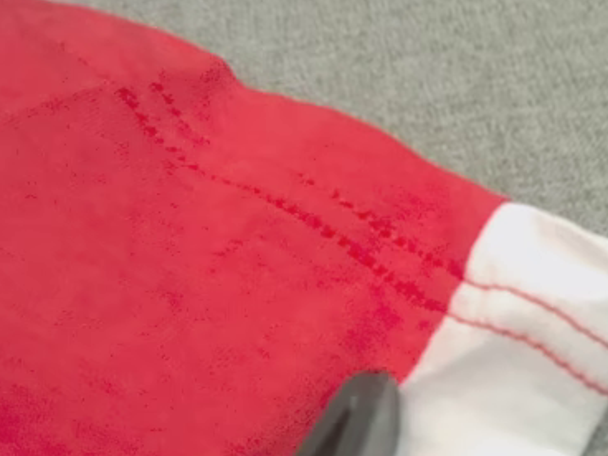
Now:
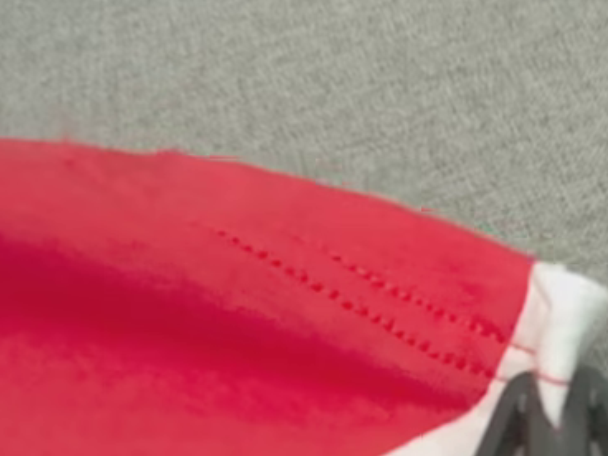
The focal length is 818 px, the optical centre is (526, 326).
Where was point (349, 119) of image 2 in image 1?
out of view
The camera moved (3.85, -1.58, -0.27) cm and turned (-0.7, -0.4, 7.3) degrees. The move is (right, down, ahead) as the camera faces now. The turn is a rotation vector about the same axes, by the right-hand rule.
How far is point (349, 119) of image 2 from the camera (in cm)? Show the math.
Match in image 1: out of view, so can't triangulate
Estimated depth ≈ 13.6 cm
